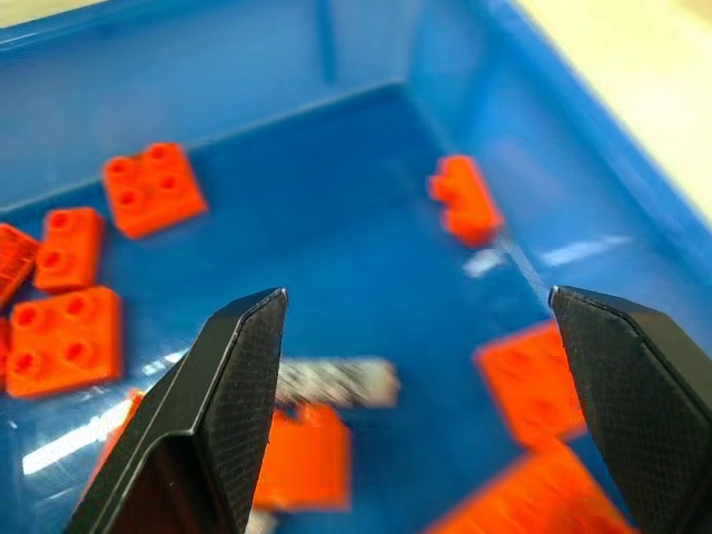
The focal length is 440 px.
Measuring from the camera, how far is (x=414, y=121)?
0.623 feet

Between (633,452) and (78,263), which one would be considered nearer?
(633,452)

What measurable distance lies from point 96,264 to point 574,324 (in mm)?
162

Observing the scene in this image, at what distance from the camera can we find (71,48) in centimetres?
14.2

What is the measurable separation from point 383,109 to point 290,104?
4.0cm

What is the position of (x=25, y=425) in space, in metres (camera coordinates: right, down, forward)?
(-0.106, 0.052, 0.141)

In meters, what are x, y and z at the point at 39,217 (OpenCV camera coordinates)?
(-0.124, -0.020, 0.174)

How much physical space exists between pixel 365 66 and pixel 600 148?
4.36 inches

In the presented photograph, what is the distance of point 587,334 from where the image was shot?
87 millimetres

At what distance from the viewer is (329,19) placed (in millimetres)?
170

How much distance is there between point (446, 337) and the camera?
0.149 metres

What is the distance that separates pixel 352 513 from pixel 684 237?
0.369 feet

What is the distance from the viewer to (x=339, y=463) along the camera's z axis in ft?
0.381

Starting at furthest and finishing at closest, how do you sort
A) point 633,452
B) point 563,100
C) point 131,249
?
point 131,249 > point 563,100 > point 633,452

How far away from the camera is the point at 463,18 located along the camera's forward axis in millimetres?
151

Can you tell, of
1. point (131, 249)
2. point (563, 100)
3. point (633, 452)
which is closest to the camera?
point (633, 452)

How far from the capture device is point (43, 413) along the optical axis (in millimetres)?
143

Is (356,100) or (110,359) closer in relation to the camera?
(110,359)

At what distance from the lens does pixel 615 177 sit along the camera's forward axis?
0.111 meters

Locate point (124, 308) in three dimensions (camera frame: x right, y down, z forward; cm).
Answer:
(-8.2, 1.5, 15.8)

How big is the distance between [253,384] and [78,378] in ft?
0.321

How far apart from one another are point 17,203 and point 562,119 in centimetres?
19.9

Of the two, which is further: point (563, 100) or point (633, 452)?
point (563, 100)
